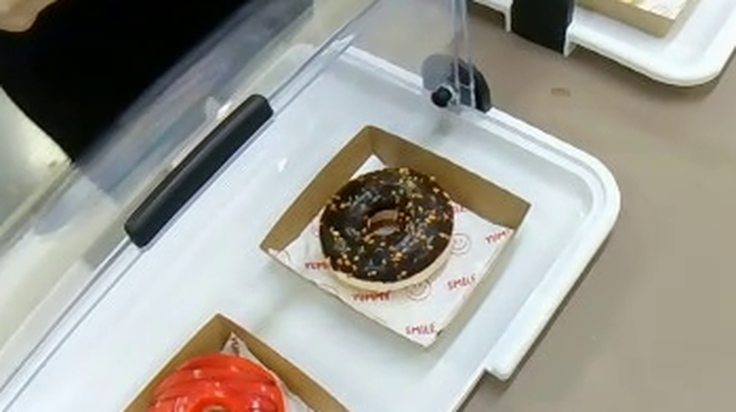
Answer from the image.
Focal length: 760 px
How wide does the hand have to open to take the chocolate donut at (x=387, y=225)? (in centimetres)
approx. 9.1 cm
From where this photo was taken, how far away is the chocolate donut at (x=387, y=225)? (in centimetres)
approx. 51.8 cm
